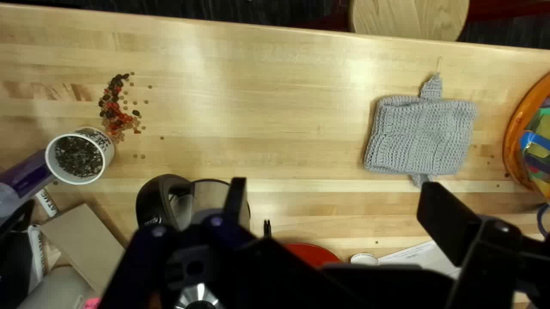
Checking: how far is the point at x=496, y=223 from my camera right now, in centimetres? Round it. 12 centimetres
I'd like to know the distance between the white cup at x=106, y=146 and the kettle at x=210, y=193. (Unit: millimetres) 180 millimetres
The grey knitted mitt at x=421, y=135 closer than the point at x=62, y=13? no
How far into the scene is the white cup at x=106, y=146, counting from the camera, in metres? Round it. 0.50 metres
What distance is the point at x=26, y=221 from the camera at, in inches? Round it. 22 inches
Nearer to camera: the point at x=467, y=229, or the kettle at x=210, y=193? the point at x=467, y=229
